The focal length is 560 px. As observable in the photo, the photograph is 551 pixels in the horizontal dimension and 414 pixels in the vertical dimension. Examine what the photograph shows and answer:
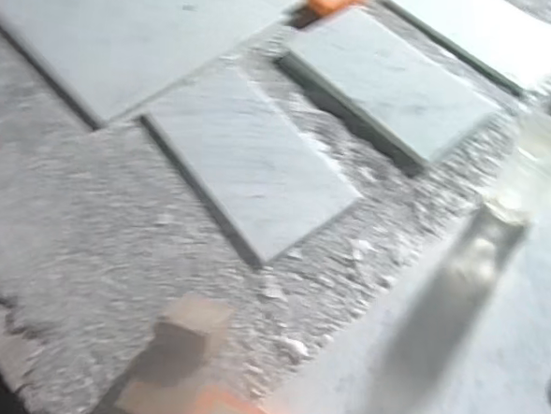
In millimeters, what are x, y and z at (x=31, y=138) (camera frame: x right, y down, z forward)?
(-333, -95, 809)

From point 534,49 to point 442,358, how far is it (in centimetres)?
55.8

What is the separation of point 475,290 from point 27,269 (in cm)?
52.0

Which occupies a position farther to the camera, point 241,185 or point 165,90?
point 165,90

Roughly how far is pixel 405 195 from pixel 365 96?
0.566 feet

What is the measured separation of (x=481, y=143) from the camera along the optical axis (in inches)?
29.36

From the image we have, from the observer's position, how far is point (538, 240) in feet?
2.11

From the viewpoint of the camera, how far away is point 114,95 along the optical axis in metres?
0.83

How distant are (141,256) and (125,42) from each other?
367mm

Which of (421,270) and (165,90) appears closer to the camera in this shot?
(421,270)

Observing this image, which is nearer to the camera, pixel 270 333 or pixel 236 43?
pixel 270 333

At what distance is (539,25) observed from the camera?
877 mm

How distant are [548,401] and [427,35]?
1.933 feet

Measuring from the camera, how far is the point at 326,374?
1.925 ft

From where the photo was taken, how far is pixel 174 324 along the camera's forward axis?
1.899 feet

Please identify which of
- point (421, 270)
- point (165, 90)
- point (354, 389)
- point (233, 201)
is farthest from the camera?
point (165, 90)

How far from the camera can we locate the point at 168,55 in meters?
0.86

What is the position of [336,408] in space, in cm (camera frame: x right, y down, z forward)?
(6.2, 20.3, 56.4)

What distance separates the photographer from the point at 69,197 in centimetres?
75.0

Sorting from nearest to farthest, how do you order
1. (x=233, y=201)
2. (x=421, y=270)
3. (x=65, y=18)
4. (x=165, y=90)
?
(x=421, y=270)
(x=233, y=201)
(x=165, y=90)
(x=65, y=18)

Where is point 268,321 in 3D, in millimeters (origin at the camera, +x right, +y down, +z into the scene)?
(-7, 128, 631)

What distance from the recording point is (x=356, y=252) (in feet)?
2.17

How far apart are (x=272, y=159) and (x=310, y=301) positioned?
0.21 meters
